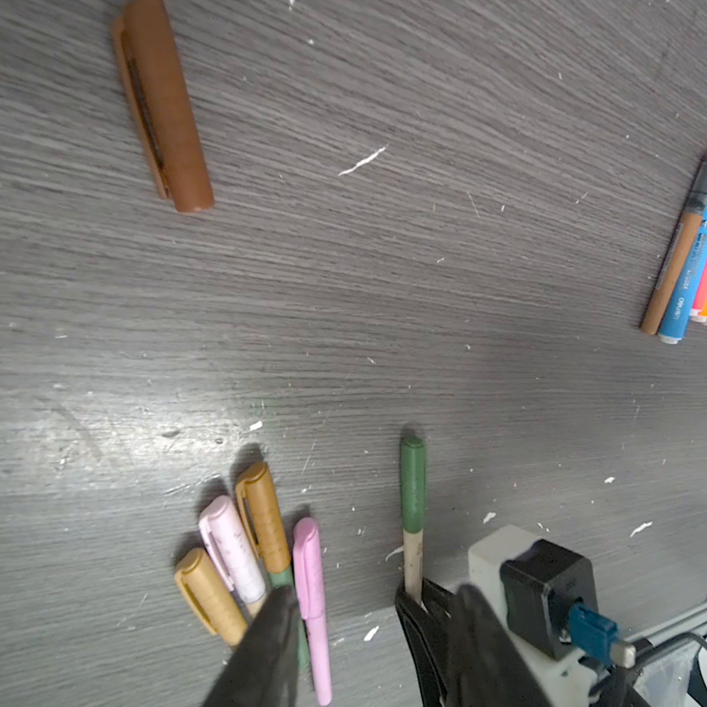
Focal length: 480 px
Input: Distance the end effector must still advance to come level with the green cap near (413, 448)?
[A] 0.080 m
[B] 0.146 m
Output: [B]
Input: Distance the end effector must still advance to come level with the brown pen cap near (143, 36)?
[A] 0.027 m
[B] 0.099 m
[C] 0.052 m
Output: [B]
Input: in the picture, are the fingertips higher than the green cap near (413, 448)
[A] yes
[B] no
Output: [B]
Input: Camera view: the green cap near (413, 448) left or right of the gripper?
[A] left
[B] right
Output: [B]
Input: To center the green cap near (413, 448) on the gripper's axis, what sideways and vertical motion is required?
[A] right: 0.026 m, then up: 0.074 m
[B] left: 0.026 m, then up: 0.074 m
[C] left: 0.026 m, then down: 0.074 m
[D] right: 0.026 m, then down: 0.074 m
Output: [D]
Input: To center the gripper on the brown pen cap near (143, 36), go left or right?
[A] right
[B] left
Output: [B]
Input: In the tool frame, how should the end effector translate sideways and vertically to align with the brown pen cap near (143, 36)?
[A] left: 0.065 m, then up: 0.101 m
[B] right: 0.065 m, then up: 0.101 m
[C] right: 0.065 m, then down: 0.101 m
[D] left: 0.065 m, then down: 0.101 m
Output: [A]
